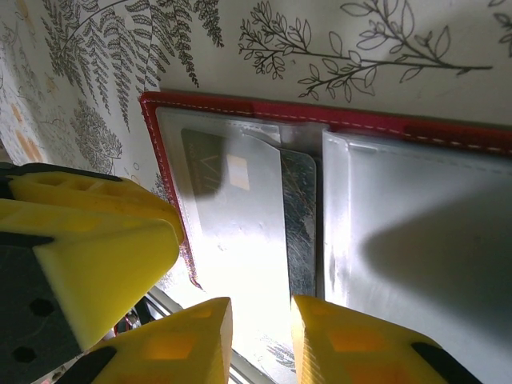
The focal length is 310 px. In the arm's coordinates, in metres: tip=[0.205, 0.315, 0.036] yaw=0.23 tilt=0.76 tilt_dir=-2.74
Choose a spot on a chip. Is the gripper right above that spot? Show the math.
Chip: pixel (238, 172)
Spot straight below the gripper: (304, 270)
Error right in the picture: about -0.028 m
Error up in the picture: about 0.029 m
Picture right, in the arm's axes = (cos(yaw), sin(yaw)) = (cos(0.23), sin(0.23)) = (0.974, 0.228)
Picture up, in the arm's axes = (-sin(yaw), cos(yaw)) = (-0.228, 0.974)
Move = error right * picture right + error up * picture up = -0.028 * (0.974, 0.228) + 0.029 * (-0.228, 0.974) = (-0.034, 0.022) m
Goal = tip + move = (0.205, 0.315) + (-0.034, 0.022) = (0.171, 0.337) m
Length of the move = sqrt((-0.034)^2 + 0.022^2) = 0.040 m
Lined up (within 0.02 m)? 0.040 >= 0.02, so no
